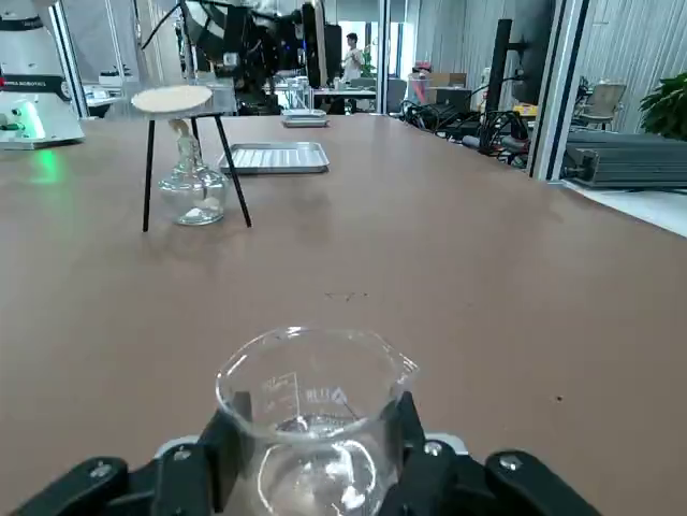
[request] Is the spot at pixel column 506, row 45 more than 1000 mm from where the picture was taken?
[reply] Yes
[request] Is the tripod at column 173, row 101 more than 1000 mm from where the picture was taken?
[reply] No
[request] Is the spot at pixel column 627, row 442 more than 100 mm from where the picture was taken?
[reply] Yes
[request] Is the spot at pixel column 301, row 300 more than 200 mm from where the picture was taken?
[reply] Yes
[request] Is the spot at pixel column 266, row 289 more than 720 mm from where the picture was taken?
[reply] No
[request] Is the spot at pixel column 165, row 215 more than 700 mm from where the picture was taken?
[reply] No
